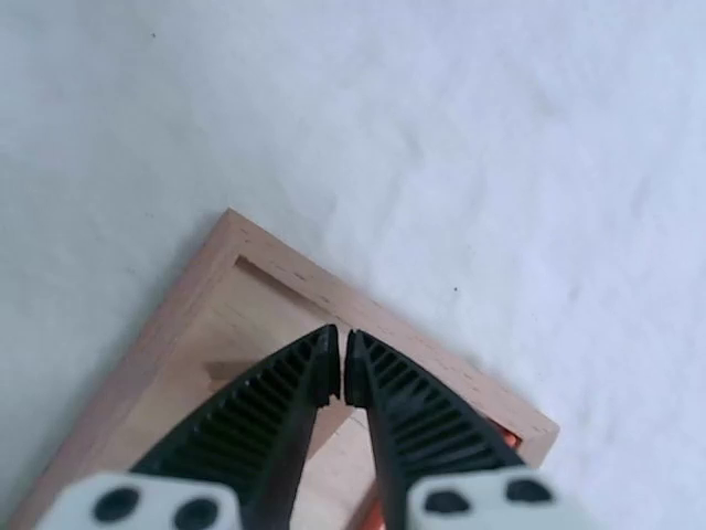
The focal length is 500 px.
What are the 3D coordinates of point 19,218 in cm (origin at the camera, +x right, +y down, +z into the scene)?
(-8.9, -1.2, 12.8)

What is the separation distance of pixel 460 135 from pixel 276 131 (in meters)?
0.055

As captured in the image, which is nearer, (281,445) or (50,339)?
(281,445)

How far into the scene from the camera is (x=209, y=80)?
136 millimetres

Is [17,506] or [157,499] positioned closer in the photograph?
[157,499]

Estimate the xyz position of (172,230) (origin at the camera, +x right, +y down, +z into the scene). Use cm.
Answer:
(-5.2, -1.0, 13.5)

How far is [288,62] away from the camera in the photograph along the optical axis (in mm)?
140

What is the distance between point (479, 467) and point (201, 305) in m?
0.086

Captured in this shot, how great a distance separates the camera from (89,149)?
0.429 feet

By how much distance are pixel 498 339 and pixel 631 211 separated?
61 mm

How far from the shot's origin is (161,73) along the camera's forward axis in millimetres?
134

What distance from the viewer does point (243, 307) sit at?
0.450 feet

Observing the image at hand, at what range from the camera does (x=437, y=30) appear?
0.148 metres

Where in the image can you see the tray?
(282, 269)

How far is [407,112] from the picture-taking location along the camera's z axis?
14.7cm

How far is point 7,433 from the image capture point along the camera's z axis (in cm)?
12.9

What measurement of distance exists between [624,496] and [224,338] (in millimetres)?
140

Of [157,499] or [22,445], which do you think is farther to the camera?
[22,445]
